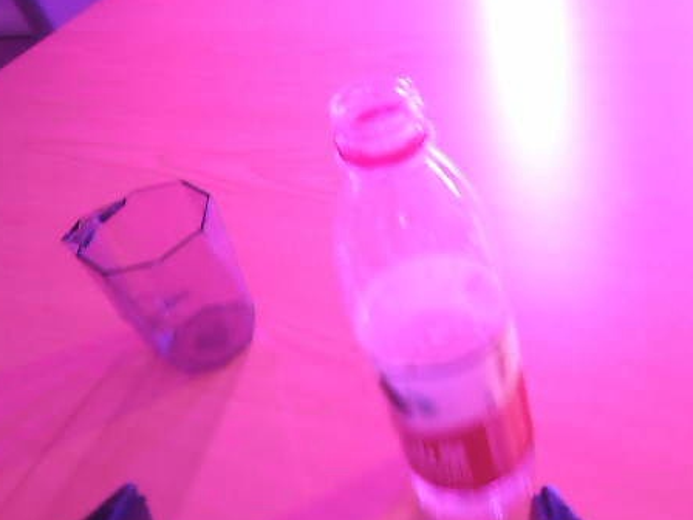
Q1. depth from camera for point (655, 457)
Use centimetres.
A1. 34.8 cm.

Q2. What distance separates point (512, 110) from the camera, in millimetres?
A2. 613 mm.

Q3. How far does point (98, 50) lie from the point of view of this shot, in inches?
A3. 38.1 in.

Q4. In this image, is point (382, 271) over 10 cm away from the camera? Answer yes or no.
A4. Yes.

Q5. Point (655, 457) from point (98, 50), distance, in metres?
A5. 0.874 m.

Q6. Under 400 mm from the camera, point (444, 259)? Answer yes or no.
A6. Yes.

